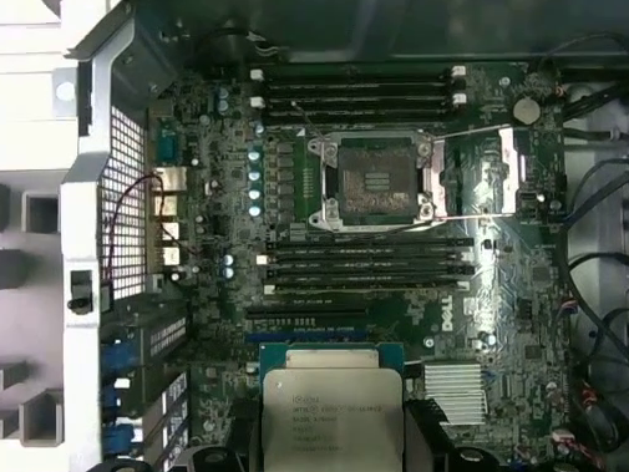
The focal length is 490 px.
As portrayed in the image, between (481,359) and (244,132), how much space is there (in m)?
0.247

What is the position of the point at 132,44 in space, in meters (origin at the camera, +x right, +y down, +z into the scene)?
(-0.091, -0.096, 0.242)

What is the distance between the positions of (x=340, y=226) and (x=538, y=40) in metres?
0.191

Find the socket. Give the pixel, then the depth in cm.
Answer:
(379, 179), 37.1 cm

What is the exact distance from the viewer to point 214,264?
0.369 metres

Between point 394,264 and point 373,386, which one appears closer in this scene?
point 373,386

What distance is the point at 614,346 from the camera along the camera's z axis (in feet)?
1.227

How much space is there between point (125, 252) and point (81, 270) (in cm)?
7.4

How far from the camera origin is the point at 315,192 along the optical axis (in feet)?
1.218

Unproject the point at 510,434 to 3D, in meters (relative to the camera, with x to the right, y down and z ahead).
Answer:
(0.147, 0.148, 0.371)

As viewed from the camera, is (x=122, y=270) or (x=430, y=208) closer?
(x=122, y=270)

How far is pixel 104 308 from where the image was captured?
0.227 meters

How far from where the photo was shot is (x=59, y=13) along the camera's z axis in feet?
0.781

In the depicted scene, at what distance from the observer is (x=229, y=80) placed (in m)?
0.373

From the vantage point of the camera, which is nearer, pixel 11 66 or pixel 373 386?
pixel 373 386

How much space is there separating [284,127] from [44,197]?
0.182m

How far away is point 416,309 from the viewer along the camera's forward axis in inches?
14.62

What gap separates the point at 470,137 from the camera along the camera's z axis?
375mm
